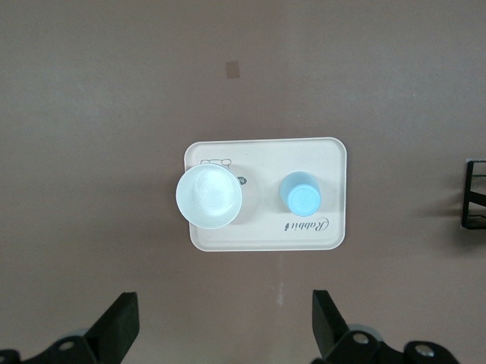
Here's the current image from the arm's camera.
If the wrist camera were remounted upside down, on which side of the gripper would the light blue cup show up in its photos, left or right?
Left
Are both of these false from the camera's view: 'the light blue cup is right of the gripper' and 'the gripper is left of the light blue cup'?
No
